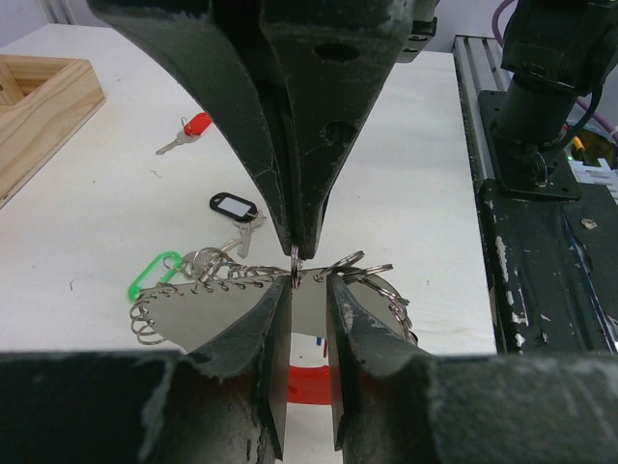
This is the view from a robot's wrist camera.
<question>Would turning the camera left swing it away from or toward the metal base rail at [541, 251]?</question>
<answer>away from</answer>
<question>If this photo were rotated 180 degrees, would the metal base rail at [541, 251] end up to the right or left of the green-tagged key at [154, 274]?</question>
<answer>left</answer>
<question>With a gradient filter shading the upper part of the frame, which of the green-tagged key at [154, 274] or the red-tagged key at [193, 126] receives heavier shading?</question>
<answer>the red-tagged key</answer>
